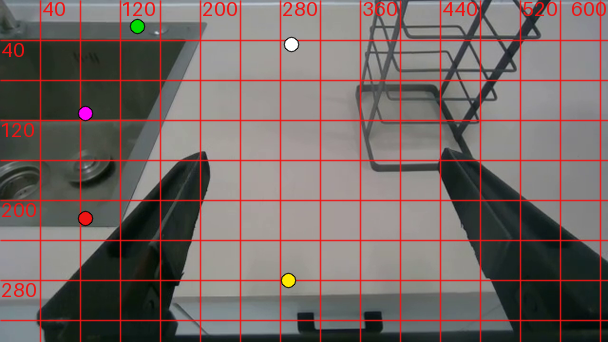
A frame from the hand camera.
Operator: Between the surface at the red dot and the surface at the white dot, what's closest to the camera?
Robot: Looks like the surface at the red dot.
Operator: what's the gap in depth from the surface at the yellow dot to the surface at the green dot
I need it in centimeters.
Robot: That's about 29.4 centimeters.
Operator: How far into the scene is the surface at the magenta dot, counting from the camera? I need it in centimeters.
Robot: It's 62.2 centimeters away.
